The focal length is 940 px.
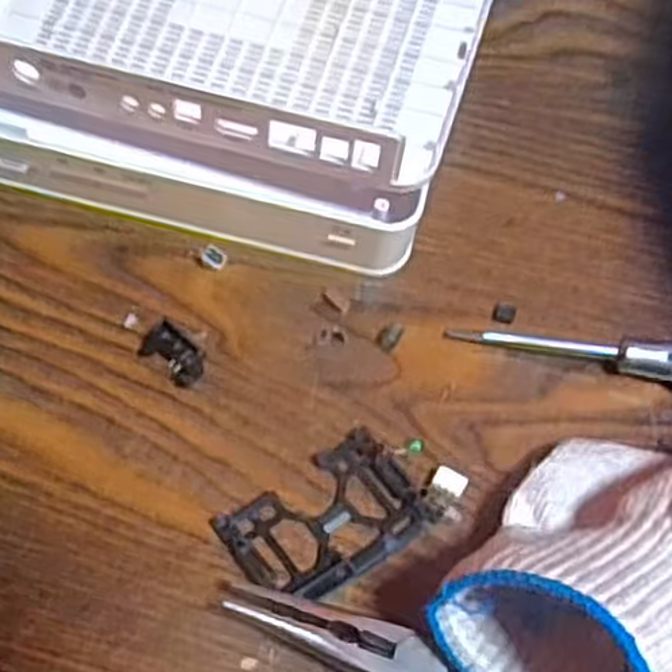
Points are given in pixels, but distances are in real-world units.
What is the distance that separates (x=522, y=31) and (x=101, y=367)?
0.235m

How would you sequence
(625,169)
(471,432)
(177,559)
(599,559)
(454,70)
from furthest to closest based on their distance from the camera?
1. (625,169)
2. (454,70)
3. (471,432)
4. (177,559)
5. (599,559)

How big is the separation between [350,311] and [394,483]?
68mm

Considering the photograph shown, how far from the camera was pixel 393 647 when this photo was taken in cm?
26.9

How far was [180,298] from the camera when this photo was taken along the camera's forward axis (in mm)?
336

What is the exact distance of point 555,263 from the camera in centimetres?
36.9

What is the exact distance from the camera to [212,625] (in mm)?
278

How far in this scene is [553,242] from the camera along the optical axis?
374 mm

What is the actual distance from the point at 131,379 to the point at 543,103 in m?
0.207

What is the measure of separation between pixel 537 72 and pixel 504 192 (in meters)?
0.065

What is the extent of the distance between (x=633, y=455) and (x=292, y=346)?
4.60 inches

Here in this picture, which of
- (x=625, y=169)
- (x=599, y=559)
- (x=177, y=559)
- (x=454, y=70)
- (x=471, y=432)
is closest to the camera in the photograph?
(x=599, y=559)

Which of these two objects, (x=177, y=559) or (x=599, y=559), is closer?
(x=599, y=559)

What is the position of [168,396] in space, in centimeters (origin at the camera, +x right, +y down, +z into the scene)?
(-5.7, 2.0, 31.6)

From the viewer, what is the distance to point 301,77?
357 millimetres

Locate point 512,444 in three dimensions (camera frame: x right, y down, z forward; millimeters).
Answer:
(59, 38, 326)

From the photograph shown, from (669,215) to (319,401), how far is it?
16.3 centimetres

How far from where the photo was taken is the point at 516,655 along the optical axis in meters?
0.266

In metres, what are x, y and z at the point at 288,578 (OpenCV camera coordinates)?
(-0.015, 0.076, 0.288)

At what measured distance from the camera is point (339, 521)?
0.989 ft

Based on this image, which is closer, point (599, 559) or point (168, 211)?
point (599, 559)

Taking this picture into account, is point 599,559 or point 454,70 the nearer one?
point 599,559

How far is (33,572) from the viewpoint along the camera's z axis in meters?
0.277
